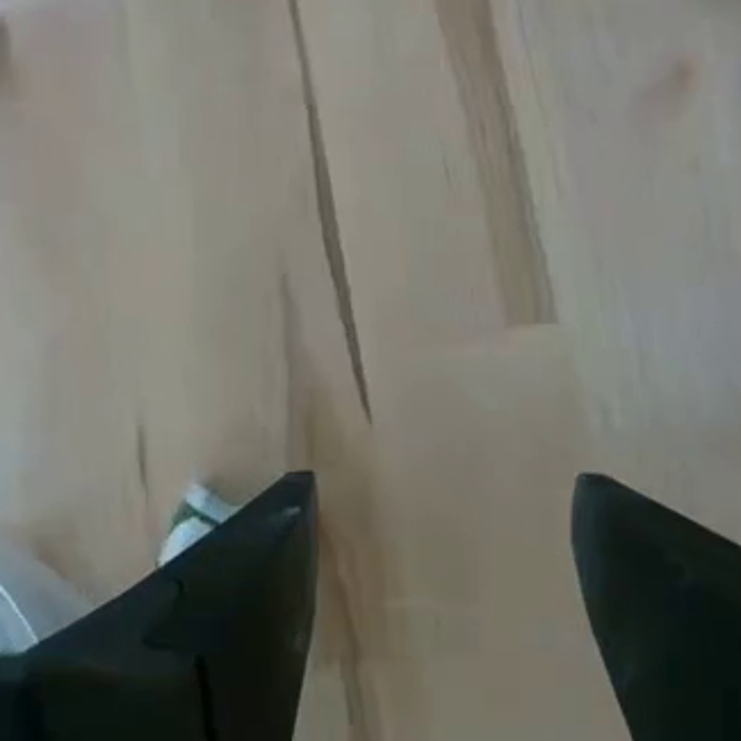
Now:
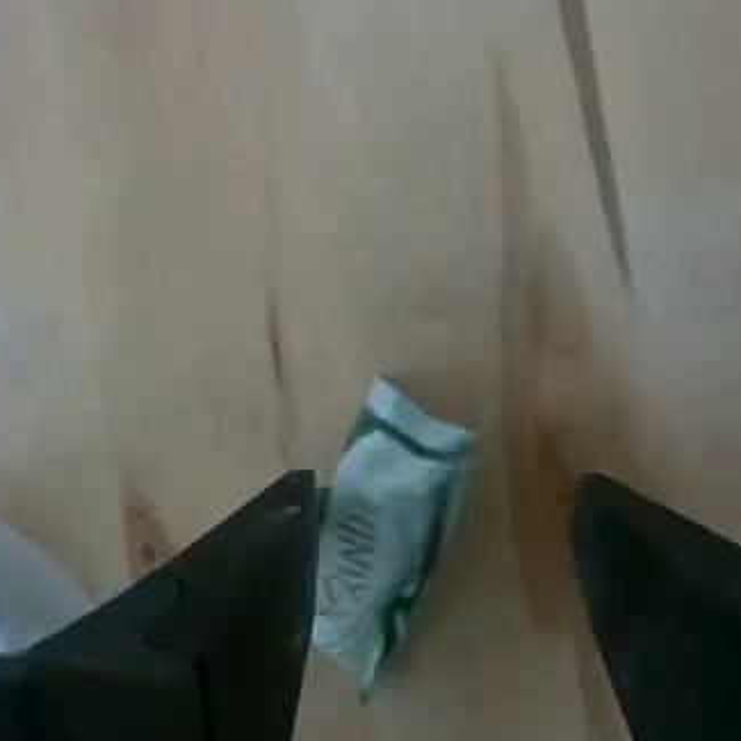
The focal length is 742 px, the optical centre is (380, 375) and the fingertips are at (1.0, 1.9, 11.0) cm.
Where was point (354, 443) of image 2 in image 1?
[177, 526]
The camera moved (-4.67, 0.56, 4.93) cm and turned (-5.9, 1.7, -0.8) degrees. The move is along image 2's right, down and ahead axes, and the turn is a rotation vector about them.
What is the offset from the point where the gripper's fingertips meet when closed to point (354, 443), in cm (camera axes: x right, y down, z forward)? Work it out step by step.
Match in image 1: (177, 526)
Lens distortion: small
With the camera's turn undone = (177, 526) rotated by (5.9, -1.7, 0.8) degrees = (155, 446)
Parallax in x = 155 - 354 = -199 px
Pixels from centre = 155 - 380 = -225 px
Depth = (focal length × move right - pixels from centre × move ahead) / parallax = (742 × (-4.67) - (-225) × 4.93) / (-199) = (-3465.14 - (-1109.25)) / (-199) = -2355.89 / (-199) = 11.8 cm
Right of the camera = (x - centre x) × depth / focal length = (354 - 380) × 11.8 / 742 = -0.4 cm
Down from the camera = (y - centre y) × depth / focal length = (443 - 375) × 11.8 / 742 = 1.1 cm
From the fingertips = (right, down, depth) - fingertips = (-0.4, 1.1, 11.8) - (1.0, 1.9, 11.0) = (-1.4, -0.8, 0.8) cm
Is that point where the fingertips would close? maybe
